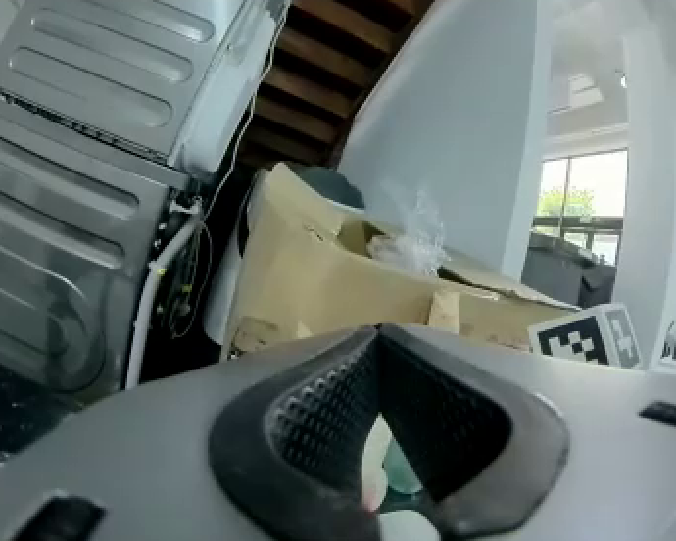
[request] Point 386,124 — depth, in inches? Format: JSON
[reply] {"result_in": 64.7}
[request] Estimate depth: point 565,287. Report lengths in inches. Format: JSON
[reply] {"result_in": 41.5}
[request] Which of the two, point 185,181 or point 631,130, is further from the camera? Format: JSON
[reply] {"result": "point 631,130"}
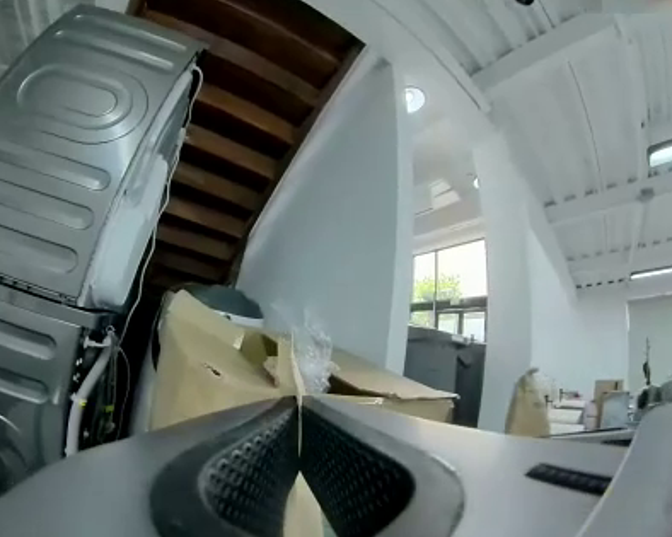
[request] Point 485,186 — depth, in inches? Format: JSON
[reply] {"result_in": 63.8}
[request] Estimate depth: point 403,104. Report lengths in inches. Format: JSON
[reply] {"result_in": 46.4}
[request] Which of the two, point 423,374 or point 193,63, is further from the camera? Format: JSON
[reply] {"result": "point 423,374"}
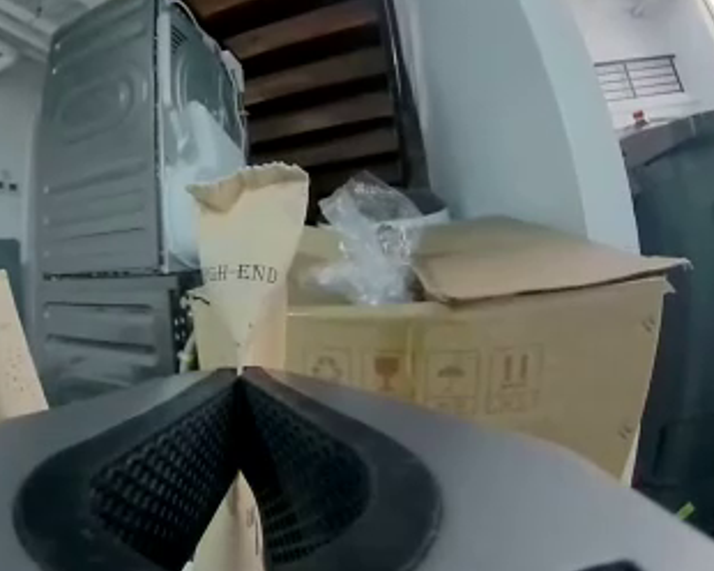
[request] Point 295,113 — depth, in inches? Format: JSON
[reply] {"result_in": 74.0}
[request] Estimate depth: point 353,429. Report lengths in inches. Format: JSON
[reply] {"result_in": 3.3}
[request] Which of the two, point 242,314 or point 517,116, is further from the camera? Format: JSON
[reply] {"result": "point 517,116"}
